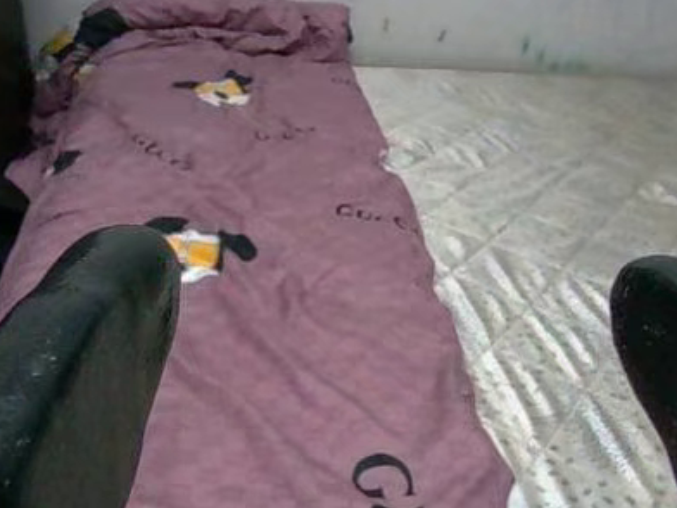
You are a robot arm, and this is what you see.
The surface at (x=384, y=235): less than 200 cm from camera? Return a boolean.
True
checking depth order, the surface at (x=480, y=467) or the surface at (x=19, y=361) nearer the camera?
The surface at (x=19, y=361)
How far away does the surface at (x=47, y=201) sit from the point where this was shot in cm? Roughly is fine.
About 80 cm
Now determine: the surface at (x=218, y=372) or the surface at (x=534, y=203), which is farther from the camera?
The surface at (x=534, y=203)
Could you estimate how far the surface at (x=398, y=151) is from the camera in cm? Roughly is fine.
About 103 cm
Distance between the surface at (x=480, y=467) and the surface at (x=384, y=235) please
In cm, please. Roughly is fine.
About 33 cm
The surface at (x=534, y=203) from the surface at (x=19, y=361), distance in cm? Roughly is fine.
About 92 cm
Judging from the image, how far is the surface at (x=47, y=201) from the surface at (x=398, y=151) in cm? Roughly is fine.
About 49 cm
